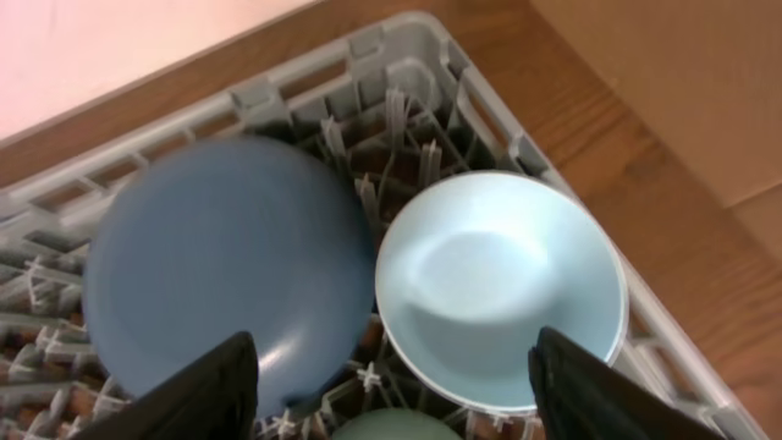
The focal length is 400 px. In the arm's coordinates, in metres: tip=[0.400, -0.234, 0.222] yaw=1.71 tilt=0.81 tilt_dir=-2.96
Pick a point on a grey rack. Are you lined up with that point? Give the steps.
Grey rack: pixel (389, 120)
Going straight down, the gripper lands at: (398, 373)
Offset right in the picture ≈ -0.007 m
Offset up in the picture ≈ 0.190 m
Picture right, in the arm's axes = (cos(yaw), sin(yaw)) = (cos(1.71), sin(1.71)) = (-0.139, 0.990)
Picture up, in the arm's axes = (-sin(yaw), cos(yaw)) = (-0.990, -0.139)
Move = offset right · picture right + offset up · picture up = -0.007 · (-0.139, 0.990) + 0.190 · (-0.990, -0.139) = (-0.187, -0.033) m
Target = tip + move = (0.400, -0.234) + (-0.187, -0.033) = (0.213, -0.267) m
Length of the move = √((-0.187)² + (-0.033)²) = 0.190 m
Lined up (within 0.02 m)? 0.190 ≥ 0.02, so no
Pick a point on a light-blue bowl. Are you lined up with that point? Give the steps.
Light-blue bowl: pixel (497, 262)
Going straight down, the gripper lands at: (398, 373)
Offset right in the picture ≈ 0.058 m
Offset up in the picture ≈ 0.059 m
Picture right, in the arm's axes = (cos(yaw), sin(yaw)) = (cos(1.71), sin(1.71)) = (-0.139, 0.990)
Picture up, in the arm's axes = (-sin(yaw), cos(yaw)) = (-0.990, -0.139)
Move = offset right · picture right + offset up · picture up = 0.058 · (-0.139, 0.990) + 0.059 · (-0.990, -0.139) = (-0.066, 0.049) m
Target = tip + move = (0.400, -0.234) + (-0.066, 0.049) = (0.334, -0.185) m
Length of the move = √((-0.066)² + 0.049²) = 0.082 m
Lined up (within 0.02 m)? 0.082 ≥ 0.02, so no
